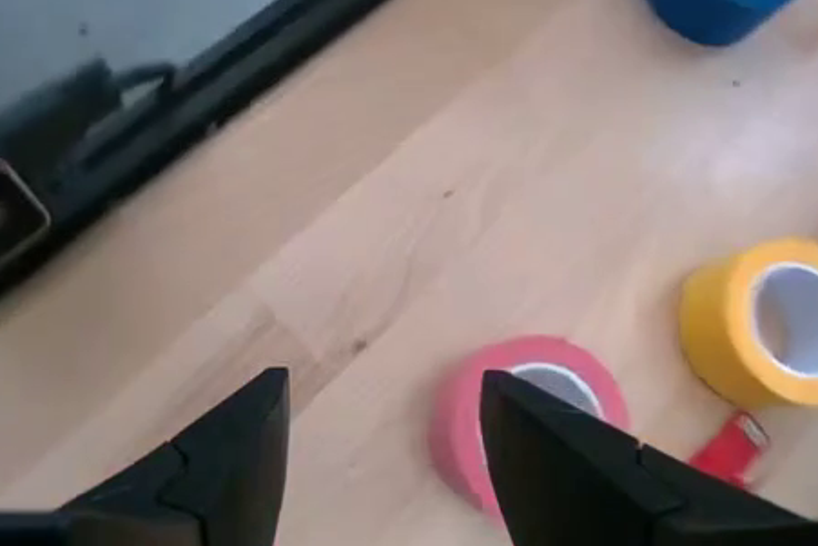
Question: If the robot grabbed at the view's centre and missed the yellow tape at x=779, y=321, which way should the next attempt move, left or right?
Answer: right

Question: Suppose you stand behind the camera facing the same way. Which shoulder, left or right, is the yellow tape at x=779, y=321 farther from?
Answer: left

